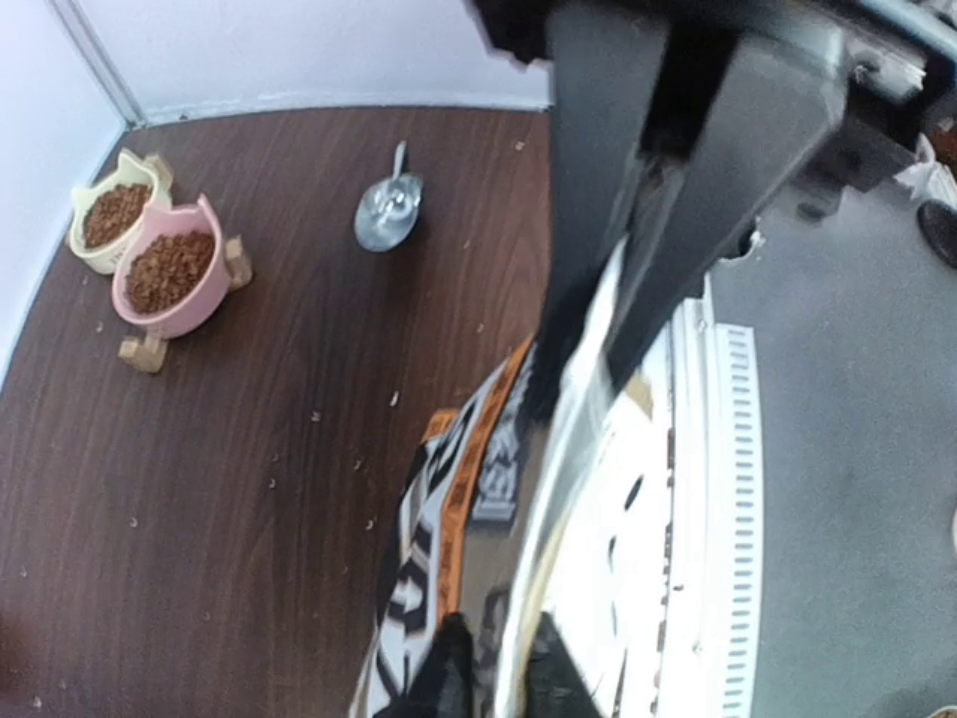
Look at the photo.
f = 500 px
Operator: In gripper coordinates, how is the metal scoop offset from the fingertips? No need to be exact.
Robot: 4 in to the left, 2 in up, 15 in forward.
Operator: Is the pink bowl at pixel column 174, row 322 beyond where the jaws end up after a 18 in advance along their pointing direction? Return a boolean.
Robot: False
Operator: Please report the left/right offset of the pink bowl from the gripper. No need to be exact.
Robot: 11 in to the left.
